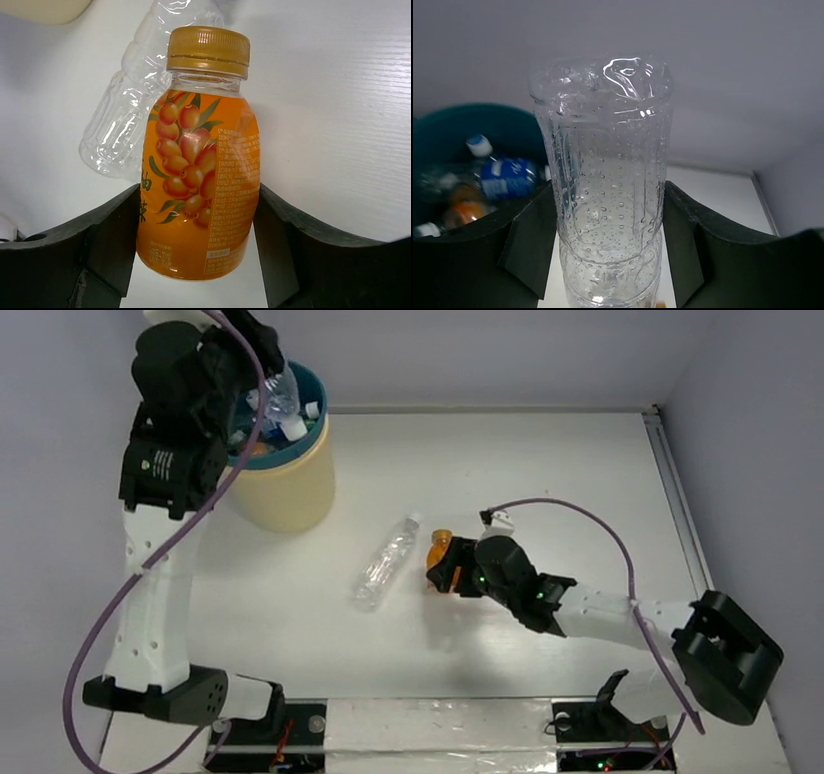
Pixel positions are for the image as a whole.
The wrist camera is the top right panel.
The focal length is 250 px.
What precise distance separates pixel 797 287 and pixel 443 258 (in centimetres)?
6.6

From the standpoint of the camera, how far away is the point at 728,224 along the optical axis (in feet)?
0.267

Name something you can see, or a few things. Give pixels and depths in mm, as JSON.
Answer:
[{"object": "blue-labelled bottle", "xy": [508, 178], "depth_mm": 395}, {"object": "bin", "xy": [451, 128], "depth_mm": 366}]

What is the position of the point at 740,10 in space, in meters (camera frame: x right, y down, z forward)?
(0.215, -0.264, 0.446)

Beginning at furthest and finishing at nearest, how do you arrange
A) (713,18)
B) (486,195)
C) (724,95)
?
(724,95) > (713,18) > (486,195)

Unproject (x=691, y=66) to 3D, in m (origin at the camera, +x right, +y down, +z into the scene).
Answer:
(0.153, -0.196, 0.538)

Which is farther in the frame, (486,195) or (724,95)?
(724,95)

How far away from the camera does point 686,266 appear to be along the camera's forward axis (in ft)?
0.306

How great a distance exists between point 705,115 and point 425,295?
685 mm

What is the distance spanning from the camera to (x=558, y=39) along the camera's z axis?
472 millimetres

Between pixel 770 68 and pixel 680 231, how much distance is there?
59.2 centimetres

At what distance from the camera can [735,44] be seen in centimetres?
50.1

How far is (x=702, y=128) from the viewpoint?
2.322 feet

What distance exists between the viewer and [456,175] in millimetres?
413

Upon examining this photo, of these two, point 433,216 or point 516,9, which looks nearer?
point 433,216

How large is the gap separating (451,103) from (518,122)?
11.92 inches

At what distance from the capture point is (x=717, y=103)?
2.075 ft

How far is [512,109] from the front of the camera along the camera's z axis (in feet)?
1.285
